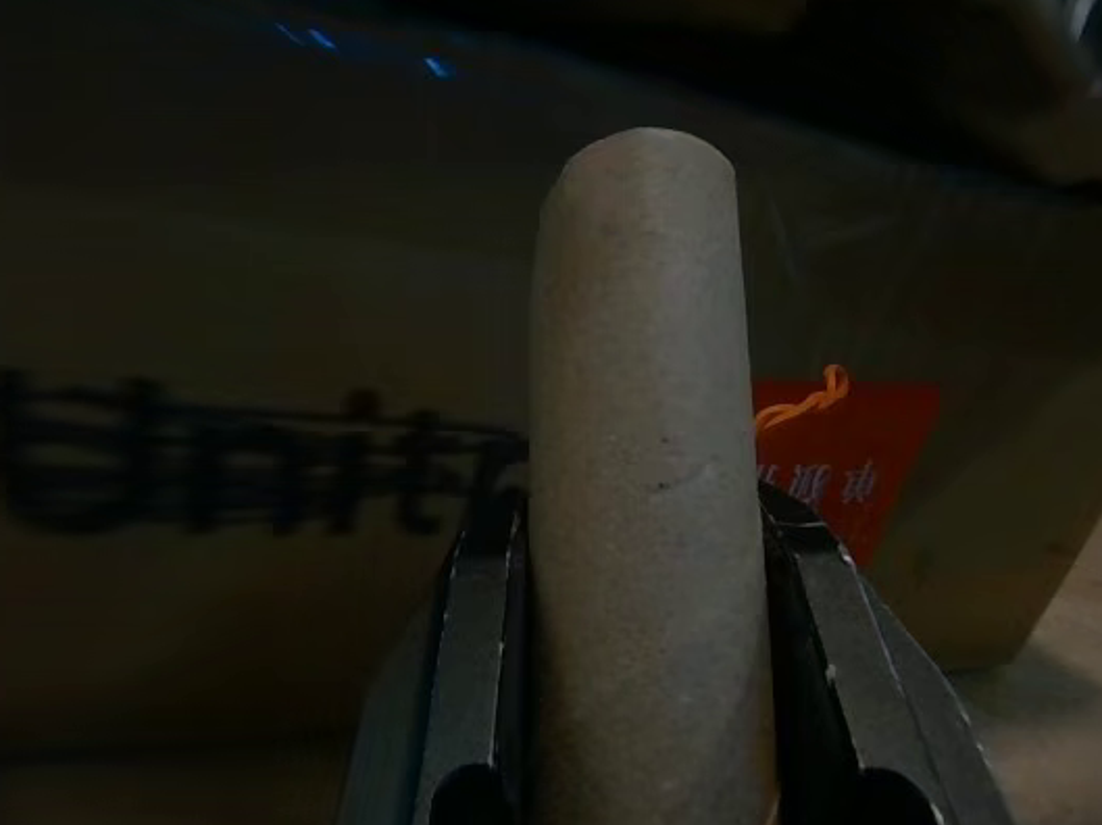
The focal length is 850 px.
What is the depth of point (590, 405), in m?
0.08
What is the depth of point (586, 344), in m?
0.09
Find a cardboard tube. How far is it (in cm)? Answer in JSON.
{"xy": [653, 803], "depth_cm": 6.8}
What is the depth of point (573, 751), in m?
0.07
